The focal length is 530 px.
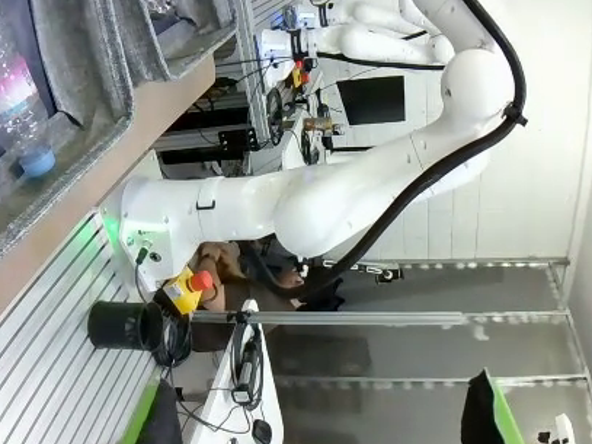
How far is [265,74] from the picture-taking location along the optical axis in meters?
1.91

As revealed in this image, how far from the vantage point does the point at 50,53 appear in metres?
0.49

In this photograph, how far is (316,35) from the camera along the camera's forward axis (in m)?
1.99

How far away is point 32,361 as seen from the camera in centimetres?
65.9

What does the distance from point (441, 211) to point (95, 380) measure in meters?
3.36

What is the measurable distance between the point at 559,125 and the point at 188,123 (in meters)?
2.52

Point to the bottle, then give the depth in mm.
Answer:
[2, 86], 374 mm

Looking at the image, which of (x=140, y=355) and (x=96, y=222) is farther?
(x=140, y=355)

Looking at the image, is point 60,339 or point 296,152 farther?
point 296,152

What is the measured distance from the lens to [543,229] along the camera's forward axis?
3.70 meters

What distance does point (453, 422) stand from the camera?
291.4 centimetres

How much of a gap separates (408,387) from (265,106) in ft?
6.88

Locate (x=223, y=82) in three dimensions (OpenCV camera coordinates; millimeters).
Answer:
(-328, -637, 2329)

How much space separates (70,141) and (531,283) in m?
3.89

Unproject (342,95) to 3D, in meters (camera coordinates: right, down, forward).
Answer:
(0.251, -0.685, 2.790)

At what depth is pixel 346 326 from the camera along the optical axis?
372.3 cm

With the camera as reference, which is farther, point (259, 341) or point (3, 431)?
point (259, 341)

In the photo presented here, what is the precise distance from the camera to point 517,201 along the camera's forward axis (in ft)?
11.95
